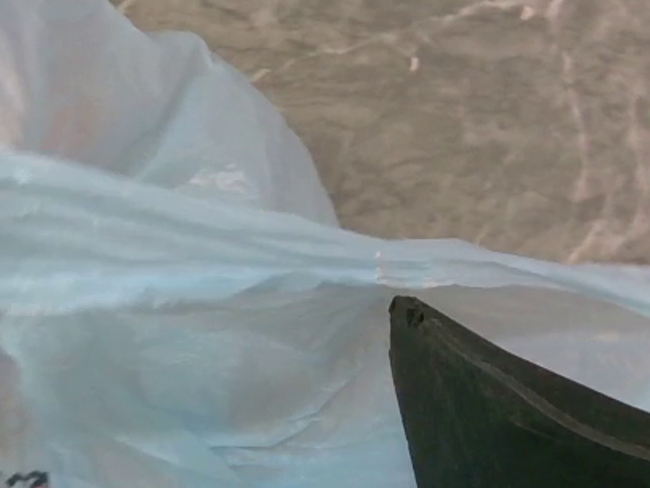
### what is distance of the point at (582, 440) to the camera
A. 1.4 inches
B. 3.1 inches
B

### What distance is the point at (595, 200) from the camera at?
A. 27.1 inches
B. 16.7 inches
B

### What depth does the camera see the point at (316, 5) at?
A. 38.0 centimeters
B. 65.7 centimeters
A

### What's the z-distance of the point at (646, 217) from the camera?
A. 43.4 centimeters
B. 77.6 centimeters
A

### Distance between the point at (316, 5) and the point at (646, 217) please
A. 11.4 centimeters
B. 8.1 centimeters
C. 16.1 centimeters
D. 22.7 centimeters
D

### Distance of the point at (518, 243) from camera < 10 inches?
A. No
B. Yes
A

